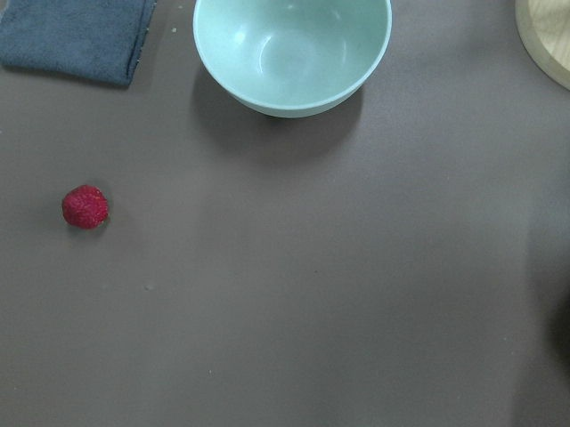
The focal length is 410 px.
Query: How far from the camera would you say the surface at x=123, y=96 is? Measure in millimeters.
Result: 337mm, roughly.
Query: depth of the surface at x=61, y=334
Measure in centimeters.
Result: I'd say 30.6cm.
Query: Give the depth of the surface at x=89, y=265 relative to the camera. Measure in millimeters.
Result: About 314mm from the camera.
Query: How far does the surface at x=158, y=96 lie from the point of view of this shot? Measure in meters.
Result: I'd estimate 0.335m.
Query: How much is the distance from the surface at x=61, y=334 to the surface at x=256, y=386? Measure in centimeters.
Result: roughly 15.1cm
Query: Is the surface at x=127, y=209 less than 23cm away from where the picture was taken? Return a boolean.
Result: false
